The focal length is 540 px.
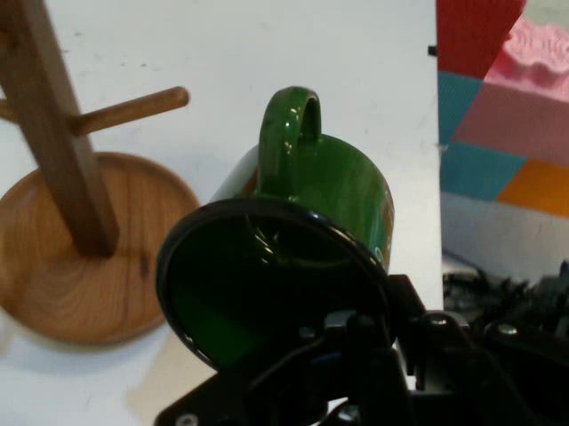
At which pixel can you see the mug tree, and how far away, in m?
(62, 178), 0.304 m

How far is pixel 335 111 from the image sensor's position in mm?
483

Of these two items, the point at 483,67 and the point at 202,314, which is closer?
the point at 202,314

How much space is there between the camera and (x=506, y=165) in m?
1.02

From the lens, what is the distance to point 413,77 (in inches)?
20.32

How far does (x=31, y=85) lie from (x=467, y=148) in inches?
34.79

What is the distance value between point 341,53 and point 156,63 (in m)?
0.18

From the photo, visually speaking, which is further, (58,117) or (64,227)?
(64,227)

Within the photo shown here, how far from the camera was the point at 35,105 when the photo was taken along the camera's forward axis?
9.92 inches

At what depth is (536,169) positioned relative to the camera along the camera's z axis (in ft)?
3.33

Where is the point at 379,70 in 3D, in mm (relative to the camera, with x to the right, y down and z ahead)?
(90, -137, 517)

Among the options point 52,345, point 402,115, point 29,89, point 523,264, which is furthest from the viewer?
point 523,264

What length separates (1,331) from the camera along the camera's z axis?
351 mm

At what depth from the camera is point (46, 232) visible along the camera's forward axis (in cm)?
39.0

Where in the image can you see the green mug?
(302, 231)

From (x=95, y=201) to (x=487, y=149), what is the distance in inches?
32.63

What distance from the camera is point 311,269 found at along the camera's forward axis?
219 millimetres

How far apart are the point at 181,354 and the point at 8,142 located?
0.735ft

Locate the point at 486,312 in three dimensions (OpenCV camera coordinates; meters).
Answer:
(0.287, 0.143, 0.770)
